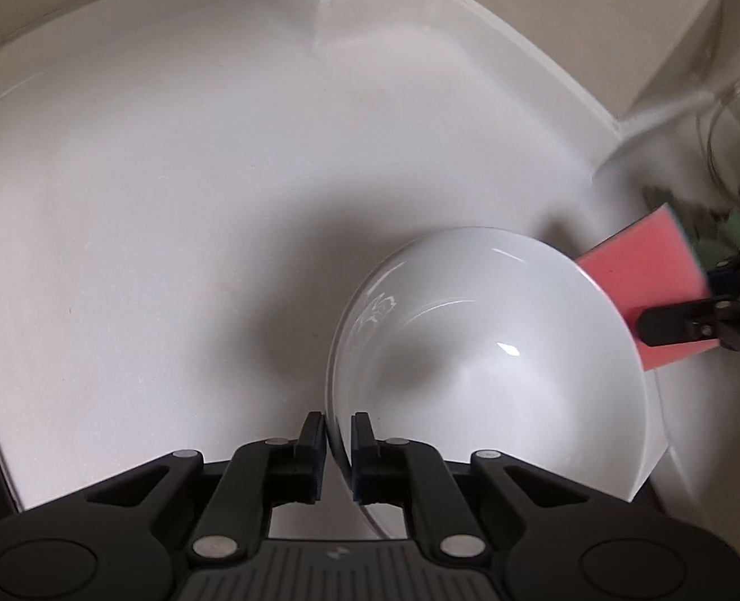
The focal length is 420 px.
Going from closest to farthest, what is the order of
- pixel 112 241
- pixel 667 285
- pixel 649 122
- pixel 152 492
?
pixel 152 492
pixel 667 285
pixel 112 241
pixel 649 122

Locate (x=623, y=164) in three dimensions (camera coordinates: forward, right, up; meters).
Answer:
(0.302, 0.222, 0.121)

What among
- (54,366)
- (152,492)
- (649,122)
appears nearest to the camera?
(152,492)

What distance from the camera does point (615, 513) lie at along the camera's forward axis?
0.061 metres

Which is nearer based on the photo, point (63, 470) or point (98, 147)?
point (63, 470)

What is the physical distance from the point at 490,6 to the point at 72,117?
0.351 meters

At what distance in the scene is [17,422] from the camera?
0.155 meters

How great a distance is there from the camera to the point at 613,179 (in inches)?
11.91

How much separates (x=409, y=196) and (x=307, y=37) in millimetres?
177

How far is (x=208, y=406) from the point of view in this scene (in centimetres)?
18.2

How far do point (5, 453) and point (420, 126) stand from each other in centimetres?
33.4

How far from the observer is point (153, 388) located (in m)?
0.180

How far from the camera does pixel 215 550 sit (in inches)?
2.10

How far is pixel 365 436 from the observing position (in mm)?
111

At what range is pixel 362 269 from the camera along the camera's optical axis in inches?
8.89

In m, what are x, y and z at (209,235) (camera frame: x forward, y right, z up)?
(0.218, -0.088, 0.037)

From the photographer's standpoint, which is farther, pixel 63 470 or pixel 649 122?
pixel 649 122

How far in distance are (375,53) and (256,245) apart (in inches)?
8.42

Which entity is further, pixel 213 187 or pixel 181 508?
pixel 213 187

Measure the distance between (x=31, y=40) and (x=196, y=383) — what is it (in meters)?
0.348

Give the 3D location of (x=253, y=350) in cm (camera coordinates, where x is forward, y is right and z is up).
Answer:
(19.7, -5.6, -2.4)

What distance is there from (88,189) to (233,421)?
0.177m

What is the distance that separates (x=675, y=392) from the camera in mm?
234
